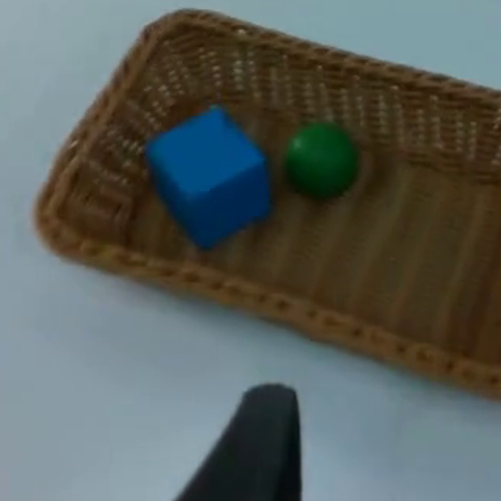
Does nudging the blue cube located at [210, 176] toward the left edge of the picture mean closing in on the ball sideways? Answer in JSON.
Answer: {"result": "no"}
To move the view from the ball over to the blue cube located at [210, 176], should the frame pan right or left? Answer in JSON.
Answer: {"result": "left"}
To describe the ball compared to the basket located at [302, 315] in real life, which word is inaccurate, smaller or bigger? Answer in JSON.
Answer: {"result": "bigger"}
